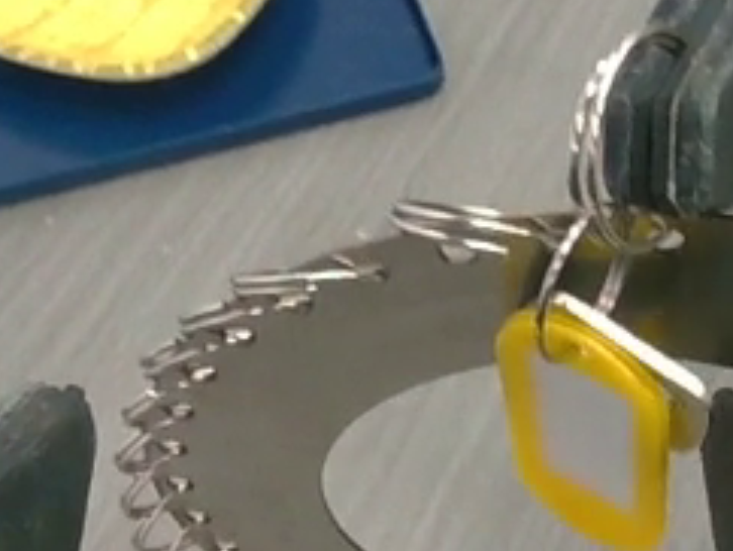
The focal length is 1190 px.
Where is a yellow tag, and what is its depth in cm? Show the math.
Position in the image: (634, 522)
Edges: (500, 373), (669, 486)
Span in pixels = sqrt((669 - 500)^2 + (486 - 373)^2) = 203 px
Actual span: about 2.2 cm
Distance from the camera = focal length * actual span / span in pixels = 1190 * 2.2 / 203 = 12.9 cm
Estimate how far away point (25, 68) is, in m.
0.629
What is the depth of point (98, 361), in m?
0.514
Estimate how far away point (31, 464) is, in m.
0.127
